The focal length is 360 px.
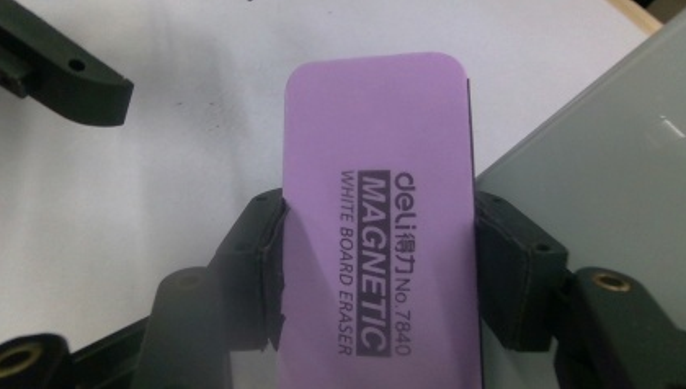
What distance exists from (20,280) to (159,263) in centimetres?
4.6

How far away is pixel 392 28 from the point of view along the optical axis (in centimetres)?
26.3

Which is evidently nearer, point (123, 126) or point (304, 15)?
point (123, 126)

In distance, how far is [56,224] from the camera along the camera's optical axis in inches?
5.57

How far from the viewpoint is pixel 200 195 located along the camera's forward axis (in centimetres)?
15.9

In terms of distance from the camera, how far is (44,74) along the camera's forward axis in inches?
3.43

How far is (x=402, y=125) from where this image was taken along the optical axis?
0.266ft

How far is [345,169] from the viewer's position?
8.2 centimetres

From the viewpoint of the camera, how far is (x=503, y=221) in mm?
75

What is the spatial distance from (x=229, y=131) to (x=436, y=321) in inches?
5.77

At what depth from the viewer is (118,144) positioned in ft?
0.551

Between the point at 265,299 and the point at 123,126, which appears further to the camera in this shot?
the point at 123,126

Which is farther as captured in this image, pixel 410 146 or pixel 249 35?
pixel 249 35

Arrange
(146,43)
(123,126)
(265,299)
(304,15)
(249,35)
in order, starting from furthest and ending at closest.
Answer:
1. (304,15)
2. (249,35)
3. (146,43)
4. (123,126)
5. (265,299)

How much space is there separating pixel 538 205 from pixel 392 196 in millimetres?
40

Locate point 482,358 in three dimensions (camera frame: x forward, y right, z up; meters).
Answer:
(0.074, 0.029, -0.035)

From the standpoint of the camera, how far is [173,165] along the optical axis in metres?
0.166

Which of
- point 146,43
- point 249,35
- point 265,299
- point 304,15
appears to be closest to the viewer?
point 265,299

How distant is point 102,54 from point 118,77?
0.145 m

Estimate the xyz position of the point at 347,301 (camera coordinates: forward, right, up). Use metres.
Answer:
(0.078, 0.001, -0.023)

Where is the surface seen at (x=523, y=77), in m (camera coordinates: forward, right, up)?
(0.251, 0.128, 0.083)

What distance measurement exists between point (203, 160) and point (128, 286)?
6.5 centimetres
